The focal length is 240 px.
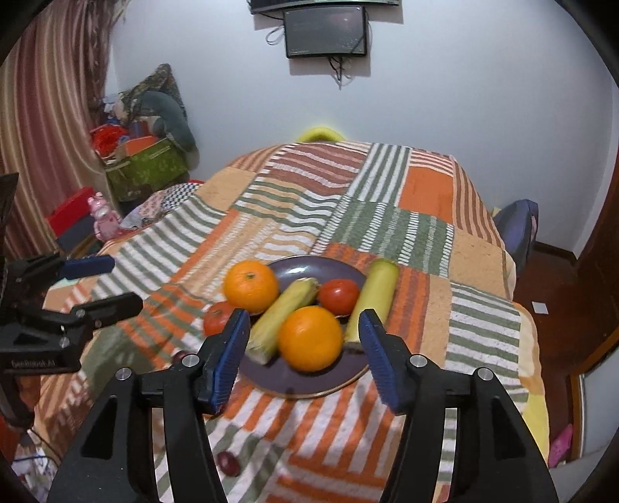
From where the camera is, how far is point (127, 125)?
1091mm

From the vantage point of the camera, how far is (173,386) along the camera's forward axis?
0.06 m

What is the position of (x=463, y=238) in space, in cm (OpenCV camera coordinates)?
(28.3, -3.3, 35.2)

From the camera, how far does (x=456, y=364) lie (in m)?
0.20

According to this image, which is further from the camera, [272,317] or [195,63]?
[195,63]

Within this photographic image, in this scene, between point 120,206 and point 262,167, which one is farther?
point 120,206

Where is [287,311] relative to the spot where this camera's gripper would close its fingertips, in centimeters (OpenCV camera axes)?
(-1.7, 2.2, 12.1)

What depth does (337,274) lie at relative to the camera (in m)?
0.31

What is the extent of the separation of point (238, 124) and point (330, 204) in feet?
3.78

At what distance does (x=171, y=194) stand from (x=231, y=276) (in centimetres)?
78.9

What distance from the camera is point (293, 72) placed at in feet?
3.16

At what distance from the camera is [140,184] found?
1.15 meters

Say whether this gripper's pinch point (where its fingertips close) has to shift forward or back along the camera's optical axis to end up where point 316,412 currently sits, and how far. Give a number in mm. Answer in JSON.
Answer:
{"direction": "forward", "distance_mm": 59}

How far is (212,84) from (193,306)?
1401mm

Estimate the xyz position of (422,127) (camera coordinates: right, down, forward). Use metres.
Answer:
(0.608, -0.652, 0.969)

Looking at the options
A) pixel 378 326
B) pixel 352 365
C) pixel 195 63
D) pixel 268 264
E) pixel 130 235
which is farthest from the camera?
pixel 195 63

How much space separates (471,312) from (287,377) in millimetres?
245

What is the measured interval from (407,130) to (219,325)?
1230mm

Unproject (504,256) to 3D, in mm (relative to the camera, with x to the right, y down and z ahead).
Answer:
(379, -1, 330)

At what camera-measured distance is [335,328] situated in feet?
0.71

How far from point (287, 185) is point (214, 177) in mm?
173

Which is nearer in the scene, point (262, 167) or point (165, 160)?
point (262, 167)

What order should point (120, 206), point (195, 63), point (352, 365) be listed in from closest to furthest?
point (352, 365)
point (195, 63)
point (120, 206)

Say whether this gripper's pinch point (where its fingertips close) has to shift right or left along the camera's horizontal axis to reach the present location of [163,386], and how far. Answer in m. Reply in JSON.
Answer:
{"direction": "left", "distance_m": 0.048}

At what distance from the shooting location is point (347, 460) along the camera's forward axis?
151 mm

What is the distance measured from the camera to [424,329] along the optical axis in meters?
0.24

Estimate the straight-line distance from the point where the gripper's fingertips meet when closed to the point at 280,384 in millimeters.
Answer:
124
